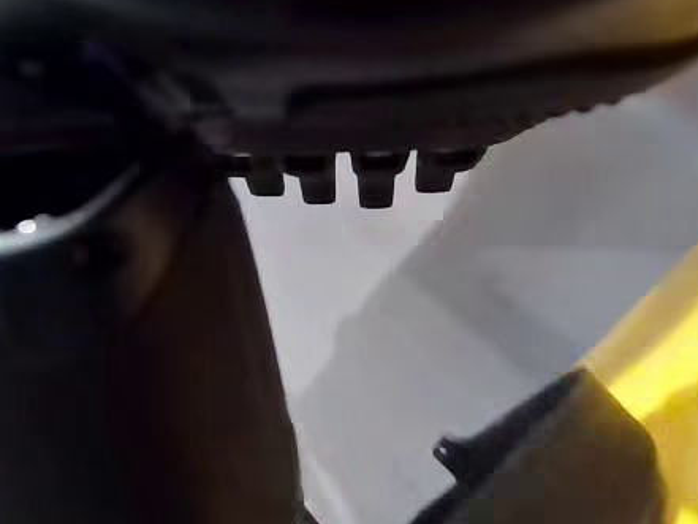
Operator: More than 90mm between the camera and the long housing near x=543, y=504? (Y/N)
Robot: Y
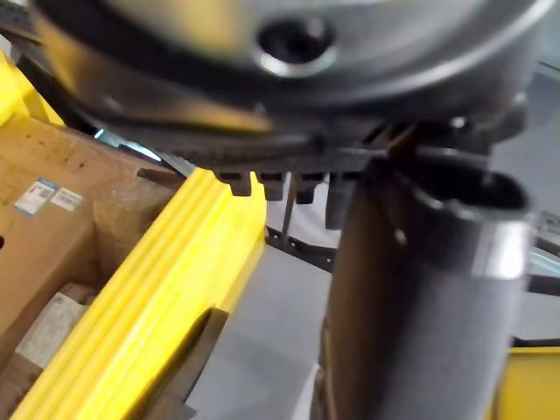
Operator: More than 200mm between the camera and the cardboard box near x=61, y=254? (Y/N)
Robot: Y
